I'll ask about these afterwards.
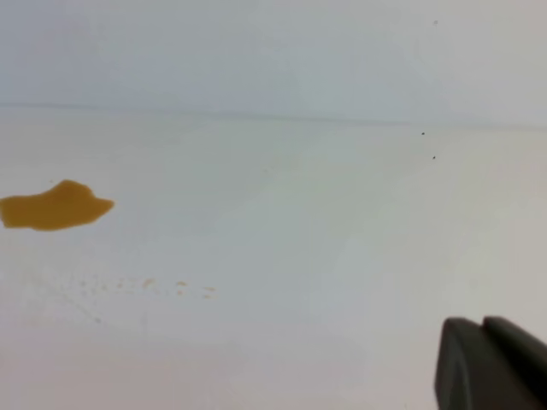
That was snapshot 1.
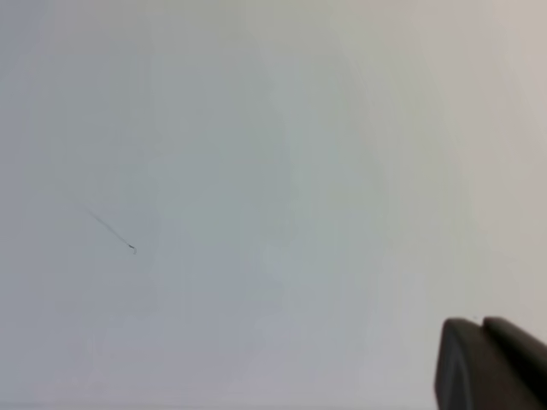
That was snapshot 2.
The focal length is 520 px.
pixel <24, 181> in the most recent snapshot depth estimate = 554 mm
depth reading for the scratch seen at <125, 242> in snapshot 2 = 572 mm
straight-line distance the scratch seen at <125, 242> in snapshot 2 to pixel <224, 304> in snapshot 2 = 132 mm
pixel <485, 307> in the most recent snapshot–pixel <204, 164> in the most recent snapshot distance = 364 mm
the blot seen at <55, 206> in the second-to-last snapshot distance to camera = 384 mm
